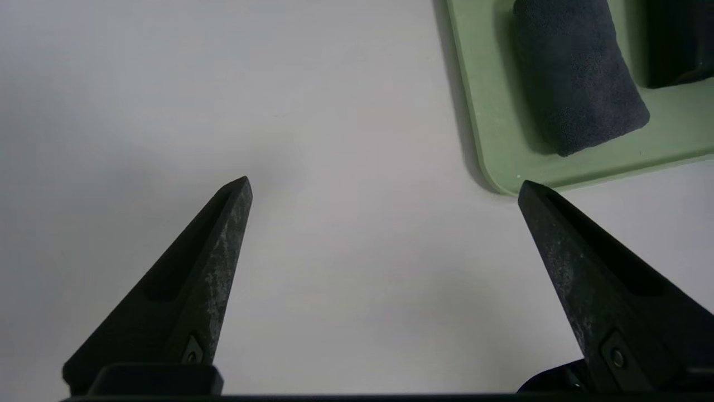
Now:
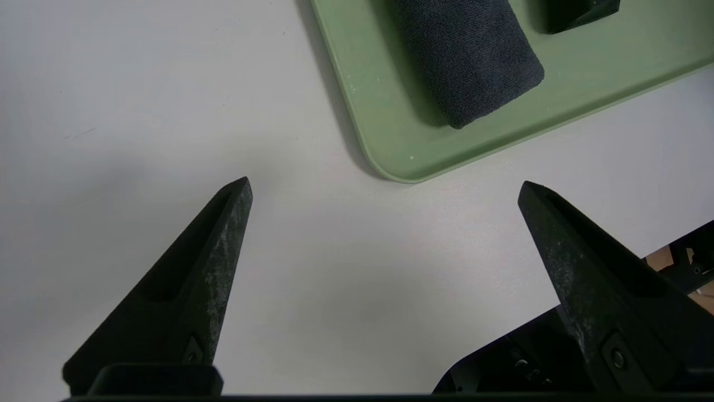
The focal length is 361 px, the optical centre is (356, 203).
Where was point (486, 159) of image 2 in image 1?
[583, 189]
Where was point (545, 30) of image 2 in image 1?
[646, 85]
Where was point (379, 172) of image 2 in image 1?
[494, 186]
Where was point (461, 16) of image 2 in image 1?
[582, 62]
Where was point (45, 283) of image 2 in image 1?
hidden
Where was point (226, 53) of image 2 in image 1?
[382, 71]
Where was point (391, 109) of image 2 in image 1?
[506, 133]
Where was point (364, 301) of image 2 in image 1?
[462, 296]
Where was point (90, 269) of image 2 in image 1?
[252, 223]
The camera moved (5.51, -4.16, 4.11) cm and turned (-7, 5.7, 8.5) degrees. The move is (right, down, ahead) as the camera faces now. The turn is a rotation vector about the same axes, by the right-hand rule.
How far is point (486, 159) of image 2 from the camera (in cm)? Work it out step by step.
Match in image 1: (583, 189)
Lens distortion: small
Corrected for the turn = (583, 189) rotated by (7, -5.7, -8.5) degrees = (532, 117)
Parallax in x = 532 - 486 = 46 px
Pixels from centre = 532 - 356 = 176 px
Depth = (focal length * move right - pixels from centre * move ahead) / parallax = (361 * 5.51 - 176 * 4.11) / 46 = (1989.11 - 723.36) / 46 = 1265.75 / 46 = 27.5 cm
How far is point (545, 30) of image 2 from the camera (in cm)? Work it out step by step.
Match in image 1: (646, 85)
Lens distortion: small
Corrected for the turn = (646, 85) rotated by (7, -5.7, -8.5) degrees = (582, 5)
Parallax in x = 582 - 545 = 37 px
Pixels from centre = 582 - 356 = 226 px
Depth = (focal length * move right - pixels from centre * move ahead) / parallax = (361 * 5.51 - 226 * 4.11) / 37 = (1989.11 - 928.86) / 37 = 1060.25 / 37 = 28.7 cm
